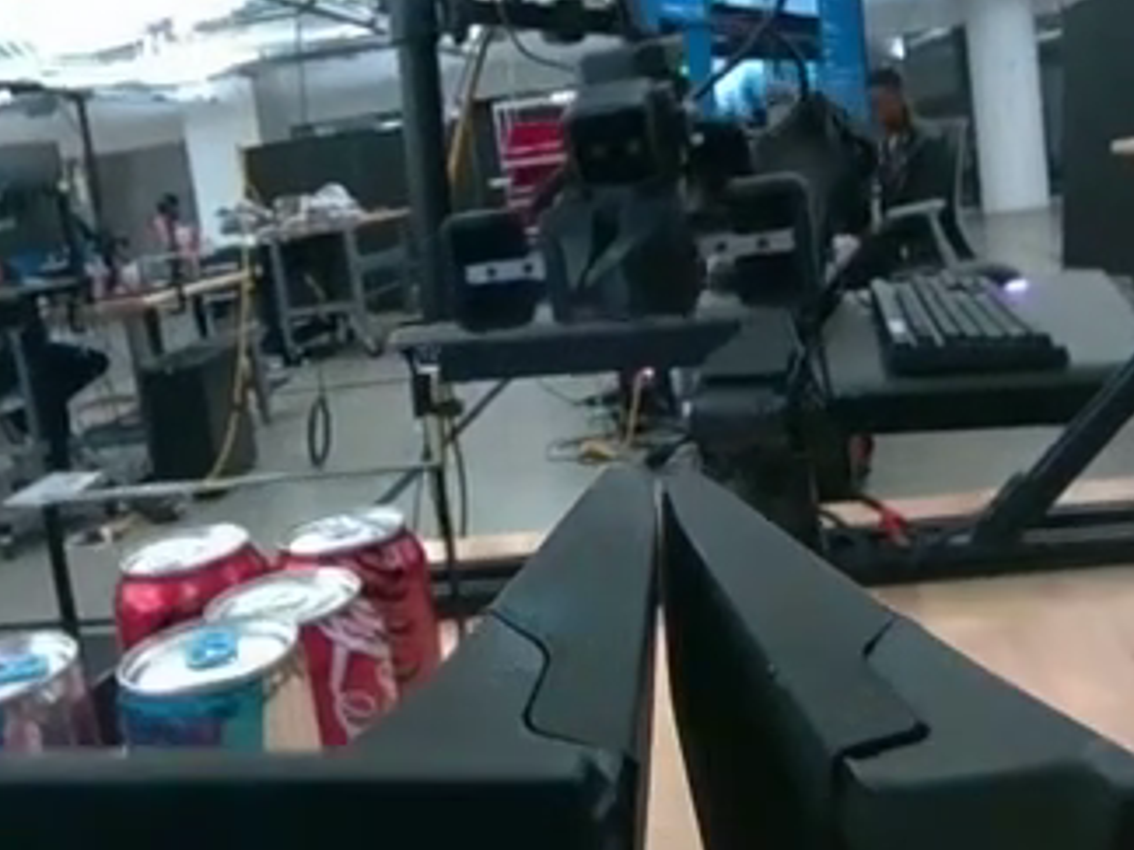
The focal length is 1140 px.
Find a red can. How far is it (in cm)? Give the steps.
Position in the image: (197, 561)
Edges: (116, 605), (254, 546)
Span in pixels = sqrt((254 - 116)^2 + (605 - 546)^2) = 150 px
True span ≈ 5.8 cm
Depth = focal length * true span / span in pixels = 1140 * 5.8 / 150 = 44.1 cm
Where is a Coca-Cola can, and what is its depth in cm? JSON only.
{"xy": [306, 596], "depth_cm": 39.5}
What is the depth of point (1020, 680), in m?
0.608
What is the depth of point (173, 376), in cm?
450.8
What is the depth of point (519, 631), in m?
0.071
